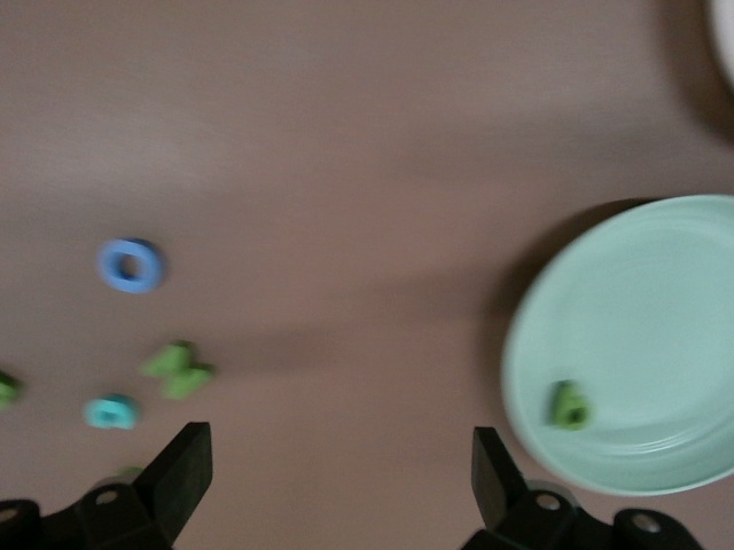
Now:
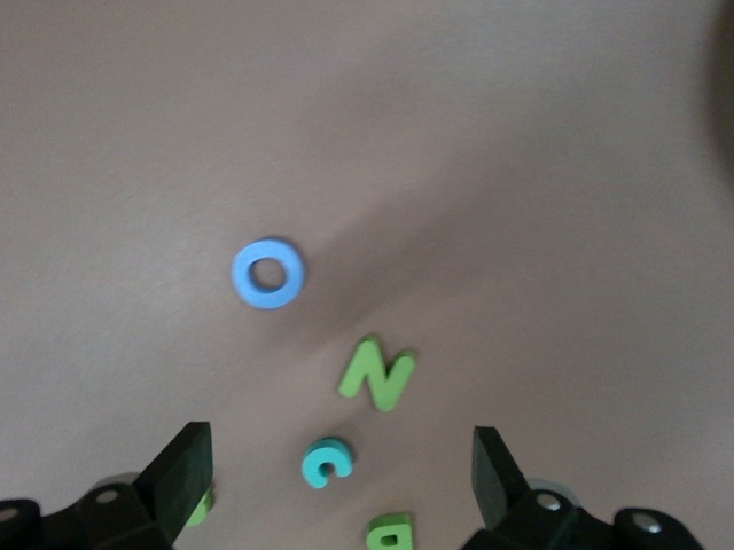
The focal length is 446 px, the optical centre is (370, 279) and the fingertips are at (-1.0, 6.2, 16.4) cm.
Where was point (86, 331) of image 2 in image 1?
out of view
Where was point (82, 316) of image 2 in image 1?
out of view
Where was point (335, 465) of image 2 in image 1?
[116, 417]
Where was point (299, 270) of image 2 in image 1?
[156, 276]
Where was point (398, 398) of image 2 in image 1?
[188, 395]
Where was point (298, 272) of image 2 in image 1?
[154, 276]
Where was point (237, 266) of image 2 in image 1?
[106, 250]
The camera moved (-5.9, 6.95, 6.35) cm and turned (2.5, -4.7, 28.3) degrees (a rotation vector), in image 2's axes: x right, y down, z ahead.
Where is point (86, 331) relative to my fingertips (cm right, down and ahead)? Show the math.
Same point in image 1: out of view, so can't triangulate
Depth by eye: about 21.5 cm
Right of the camera: about -13.9 cm
Down from the camera: about 2.5 cm
Offset = (right, down, depth) - fingertips = (-13.9, 2.5, 21.5) - (-1.0, 6.2, 16.4) = (-12.9, -3.7, 5.1) cm
Between the fingers? no
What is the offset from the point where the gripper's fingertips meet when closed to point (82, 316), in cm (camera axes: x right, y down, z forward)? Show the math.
Same point in image 1: out of view, so can't triangulate
Depth by eye: about 21.3 cm
Right of the camera = (x - centre x) * depth / focal length = (82 - 370) * 21.3 / 446 = -13.8 cm
Down from the camera = (y - centre y) * depth / focal length = (316 - 279) * 21.3 / 446 = 1.8 cm
Offset = (right, down, depth) - fingertips = (-13.8, 1.8, 21.3) - (-1.0, 6.2, 16.4) = (-12.8, -4.4, 4.9) cm
Between the fingers? no
